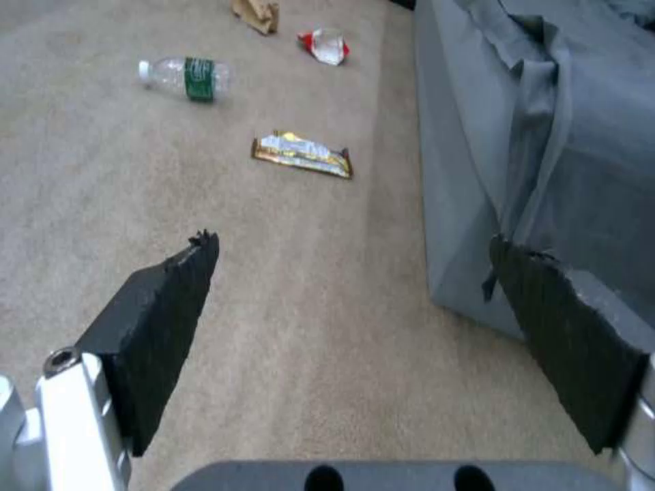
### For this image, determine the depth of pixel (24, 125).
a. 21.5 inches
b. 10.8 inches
a.

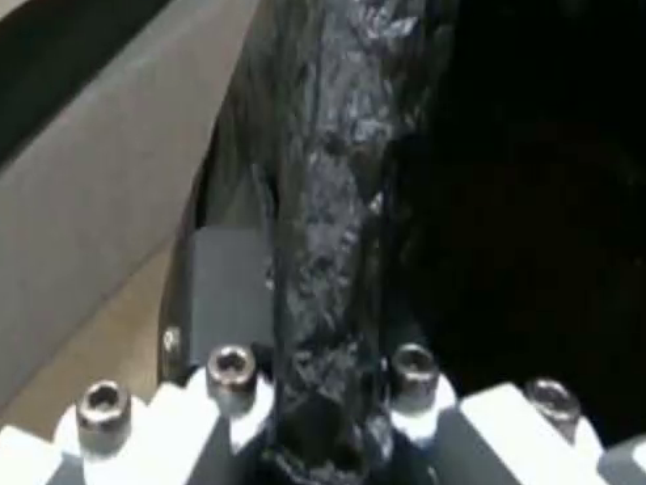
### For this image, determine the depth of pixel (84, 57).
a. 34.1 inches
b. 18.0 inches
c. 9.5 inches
b.

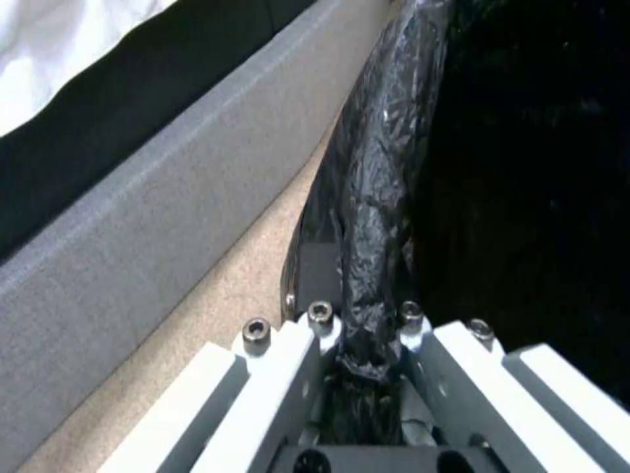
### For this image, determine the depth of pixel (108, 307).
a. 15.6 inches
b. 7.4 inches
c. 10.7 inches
a.

